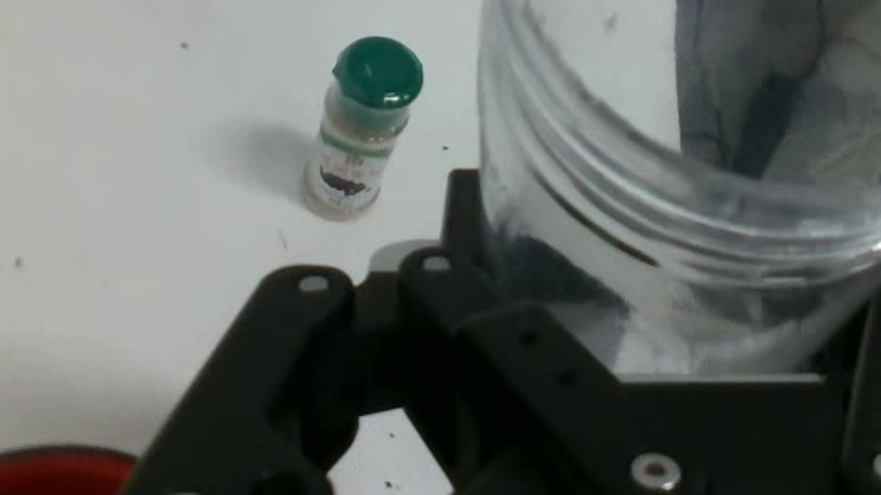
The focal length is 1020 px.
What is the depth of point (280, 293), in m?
0.139
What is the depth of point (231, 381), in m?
0.118
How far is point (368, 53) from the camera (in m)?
0.429
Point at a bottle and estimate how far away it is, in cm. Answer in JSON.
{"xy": [376, 83], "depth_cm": 42.2}
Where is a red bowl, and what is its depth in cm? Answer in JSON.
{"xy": [48, 475], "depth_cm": 35.2}
